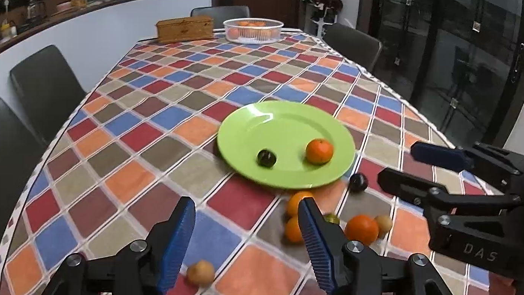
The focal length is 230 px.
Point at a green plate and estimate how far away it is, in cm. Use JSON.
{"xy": [281, 127], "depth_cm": 40.6}
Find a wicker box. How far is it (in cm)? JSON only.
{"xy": [185, 28], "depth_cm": 90.2}
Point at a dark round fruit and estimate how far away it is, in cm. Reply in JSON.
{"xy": [359, 182], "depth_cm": 28.7}
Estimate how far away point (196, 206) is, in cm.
27.9
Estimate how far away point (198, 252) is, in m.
0.23
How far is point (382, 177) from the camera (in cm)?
14.4
